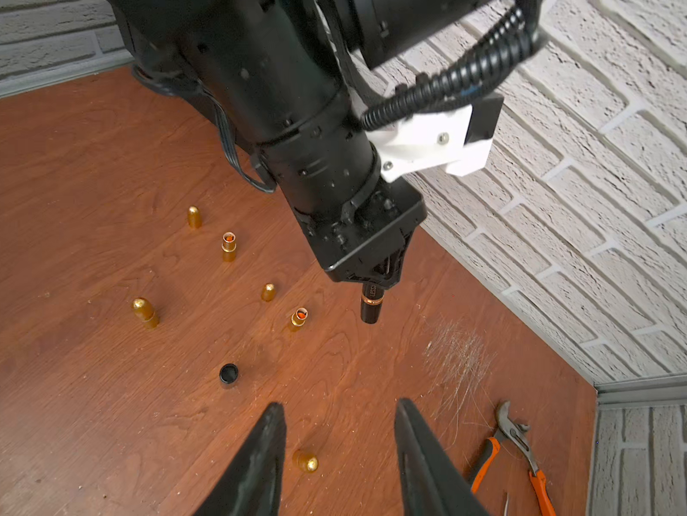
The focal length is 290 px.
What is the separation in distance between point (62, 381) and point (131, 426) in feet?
0.297

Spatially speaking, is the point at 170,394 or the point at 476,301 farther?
the point at 476,301

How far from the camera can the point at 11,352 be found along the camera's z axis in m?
0.330

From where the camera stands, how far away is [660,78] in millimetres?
337

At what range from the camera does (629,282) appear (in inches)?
18.99

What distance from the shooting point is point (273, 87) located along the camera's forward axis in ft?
0.372

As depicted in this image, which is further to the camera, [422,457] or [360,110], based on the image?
[360,110]

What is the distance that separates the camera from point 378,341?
48.4cm

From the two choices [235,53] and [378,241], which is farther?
[378,241]

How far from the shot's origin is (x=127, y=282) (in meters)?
0.397

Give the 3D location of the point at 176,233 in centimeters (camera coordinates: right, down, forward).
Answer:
(-25.6, -3.5, 44.6)

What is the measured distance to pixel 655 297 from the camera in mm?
470

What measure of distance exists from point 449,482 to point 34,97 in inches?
28.01

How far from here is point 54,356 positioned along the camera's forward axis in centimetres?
34.0

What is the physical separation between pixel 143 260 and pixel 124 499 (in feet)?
0.864

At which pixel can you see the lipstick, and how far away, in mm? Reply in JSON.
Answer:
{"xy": [370, 308], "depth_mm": 274}

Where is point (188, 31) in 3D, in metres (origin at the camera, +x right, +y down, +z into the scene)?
(-0.052, -0.071, 0.097)

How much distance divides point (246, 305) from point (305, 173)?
33.9cm
